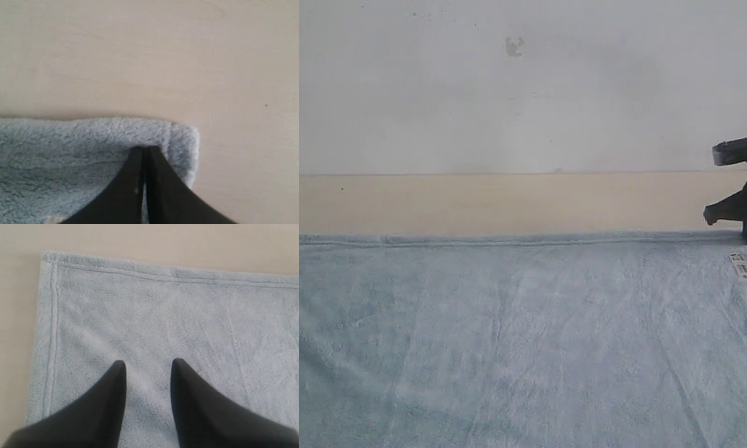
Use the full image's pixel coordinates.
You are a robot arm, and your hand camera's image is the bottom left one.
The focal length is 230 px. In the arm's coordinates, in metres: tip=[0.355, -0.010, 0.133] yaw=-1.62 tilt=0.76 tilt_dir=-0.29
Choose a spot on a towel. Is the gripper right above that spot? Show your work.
Towel: at (187, 317)
Spot straight below the gripper: (119, 402)
Offset right in the picture ≈ 0.087 m
Offset up in the picture ≈ 0.111 m
Picture right, in the arm's axes = (cos(yaw), sin(yaw)) = (cos(-1.62), sin(-1.62)) = (-0.049, -0.999)
Picture up, in the arm's axes = (-sin(yaw), cos(yaw)) = (0.999, -0.049)
Move = offset right × picture right + offset up × picture up = 0.087 × (-0.049, -0.999) + 0.111 × (0.999, -0.049) = (0.107, -0.092) m
Target = tip + move = (0.355, -0.010) + (0.107, -0.092) = (0.462, -0.102) m
Length of the move = √(0.107² + (-0.092)²) = 0.141 m
Lined up (within 0.02 m)? 0.141 ≥ 0.02, so no
